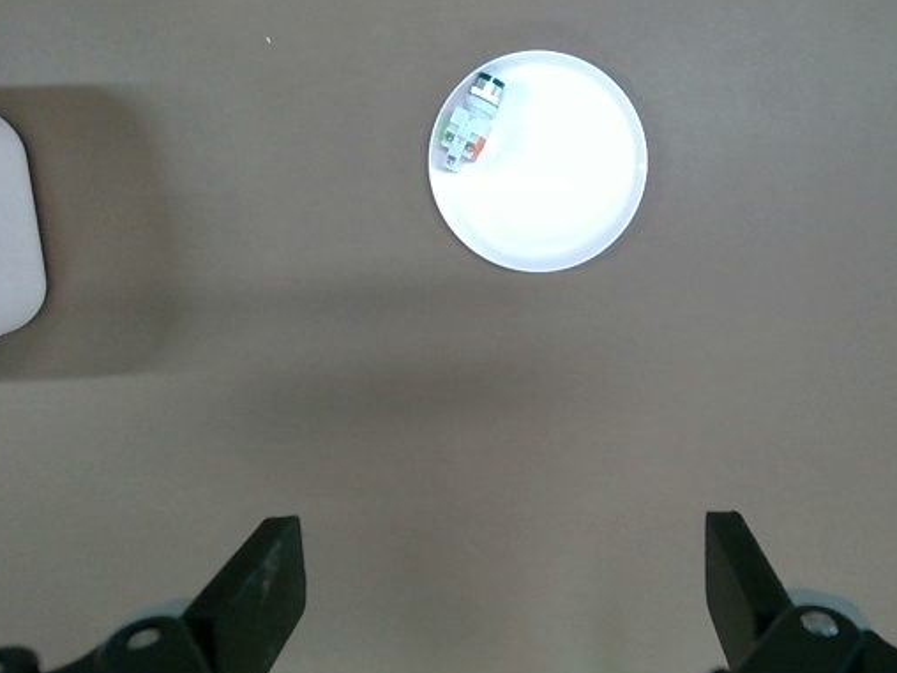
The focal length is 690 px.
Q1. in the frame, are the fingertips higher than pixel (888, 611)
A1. Yes.

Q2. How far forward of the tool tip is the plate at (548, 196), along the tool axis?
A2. Still 44.0 cm.

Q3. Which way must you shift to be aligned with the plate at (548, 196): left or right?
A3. My answer: right.

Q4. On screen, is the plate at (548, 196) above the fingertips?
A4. Yes.

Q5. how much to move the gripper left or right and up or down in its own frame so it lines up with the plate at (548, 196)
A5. Move the gripper 1.4 cm to the right and 8.0 cm up.

